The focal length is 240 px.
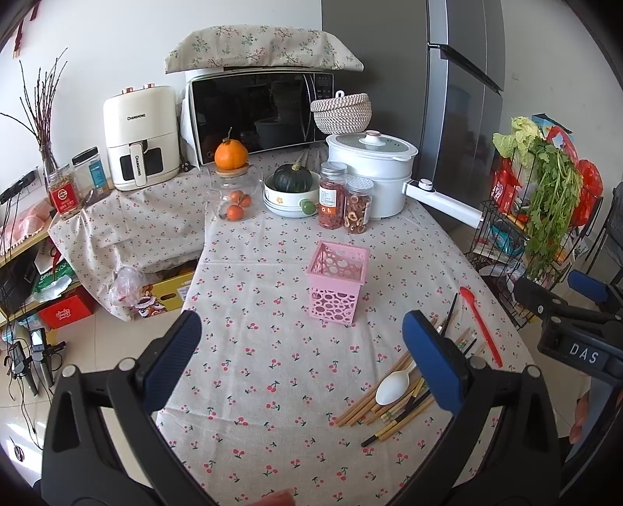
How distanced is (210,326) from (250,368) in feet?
0.33

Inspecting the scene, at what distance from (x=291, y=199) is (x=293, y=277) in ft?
0.64

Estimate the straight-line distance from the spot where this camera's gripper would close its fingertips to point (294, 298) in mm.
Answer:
274

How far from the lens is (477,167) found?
89.7 cm

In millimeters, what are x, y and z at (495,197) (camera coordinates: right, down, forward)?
(495, -120, 452)

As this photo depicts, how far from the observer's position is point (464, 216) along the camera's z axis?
437mm

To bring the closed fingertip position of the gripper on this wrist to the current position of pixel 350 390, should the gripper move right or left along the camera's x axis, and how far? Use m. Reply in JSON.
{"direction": "right", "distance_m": 0.065}

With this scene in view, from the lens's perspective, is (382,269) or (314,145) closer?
(382,269)

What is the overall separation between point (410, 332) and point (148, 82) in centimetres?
96.7

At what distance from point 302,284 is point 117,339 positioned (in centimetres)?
72.4

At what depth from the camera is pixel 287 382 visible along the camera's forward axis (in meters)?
0.28

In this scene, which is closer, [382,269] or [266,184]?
[382,269]

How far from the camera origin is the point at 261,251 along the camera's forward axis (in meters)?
0.49

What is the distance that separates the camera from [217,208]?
571 mm

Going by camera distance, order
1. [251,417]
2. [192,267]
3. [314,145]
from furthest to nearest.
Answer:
[314,145], [192,267], [251,417]

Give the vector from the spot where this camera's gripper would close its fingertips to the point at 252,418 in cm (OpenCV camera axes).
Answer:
(-6.0, 18.0, 10.4)

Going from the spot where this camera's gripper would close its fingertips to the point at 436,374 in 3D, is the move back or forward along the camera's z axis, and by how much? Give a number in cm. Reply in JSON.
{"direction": "back", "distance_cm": 6.0}

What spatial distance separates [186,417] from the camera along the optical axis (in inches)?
8.77

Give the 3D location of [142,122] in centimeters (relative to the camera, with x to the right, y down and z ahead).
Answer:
(-42.3, -32.8, 47.3)

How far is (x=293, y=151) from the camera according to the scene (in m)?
0.77

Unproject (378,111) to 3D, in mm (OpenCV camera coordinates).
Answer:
(285, -489, 747)

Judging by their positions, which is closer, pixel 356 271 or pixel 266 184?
pixel 356 271

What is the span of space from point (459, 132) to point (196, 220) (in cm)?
94.1

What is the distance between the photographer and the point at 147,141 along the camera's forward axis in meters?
0.51

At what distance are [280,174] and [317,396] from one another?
483mm

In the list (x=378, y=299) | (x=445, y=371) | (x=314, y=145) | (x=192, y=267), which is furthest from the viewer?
(x=314, y=145)

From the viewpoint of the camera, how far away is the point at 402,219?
23.13 inches
